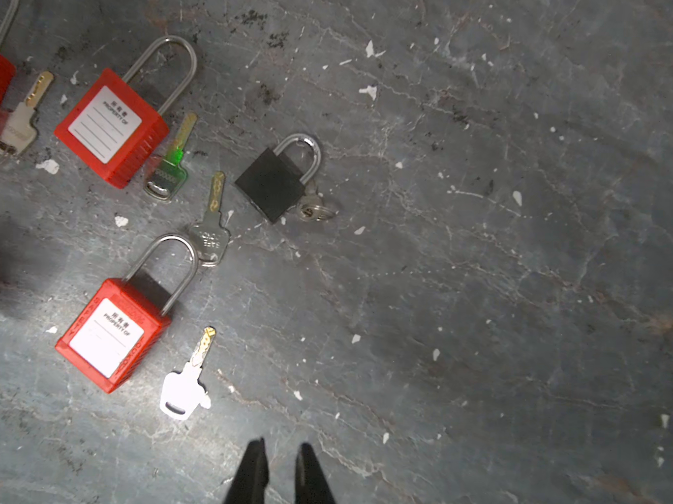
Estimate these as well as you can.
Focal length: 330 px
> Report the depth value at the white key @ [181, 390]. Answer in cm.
18.0 centimeters.
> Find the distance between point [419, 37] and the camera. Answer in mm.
226 millimeters.
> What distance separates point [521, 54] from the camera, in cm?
23.9 centimeters.
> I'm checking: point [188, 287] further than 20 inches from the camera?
No.
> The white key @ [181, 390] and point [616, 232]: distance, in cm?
28.6 centimeters.
